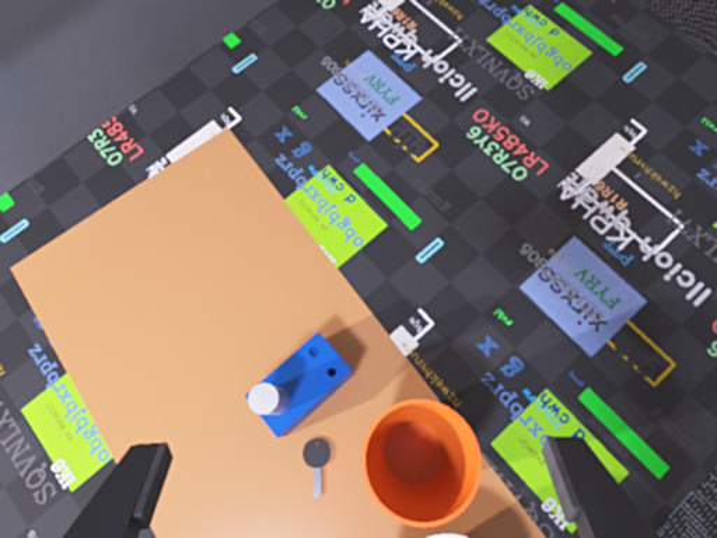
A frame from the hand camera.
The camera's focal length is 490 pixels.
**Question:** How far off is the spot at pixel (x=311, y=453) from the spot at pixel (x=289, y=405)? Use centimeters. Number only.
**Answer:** 6.3

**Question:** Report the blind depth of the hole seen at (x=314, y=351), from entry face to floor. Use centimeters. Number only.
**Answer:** 0.5

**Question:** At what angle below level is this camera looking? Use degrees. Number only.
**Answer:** 73

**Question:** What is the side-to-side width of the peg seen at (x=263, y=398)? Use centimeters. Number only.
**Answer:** 2.4

